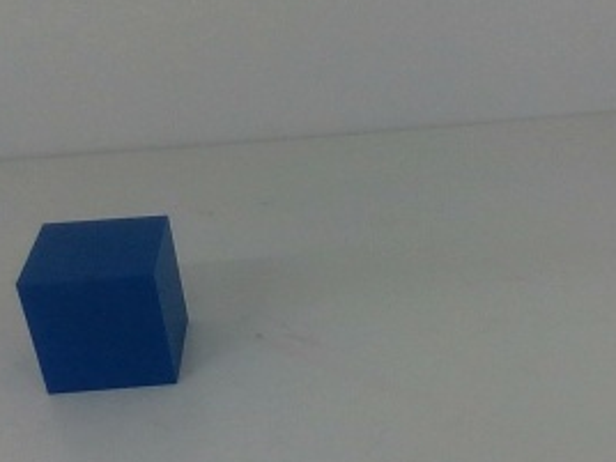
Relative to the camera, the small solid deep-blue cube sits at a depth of 386 mm.
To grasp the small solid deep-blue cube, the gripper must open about 62 mm.
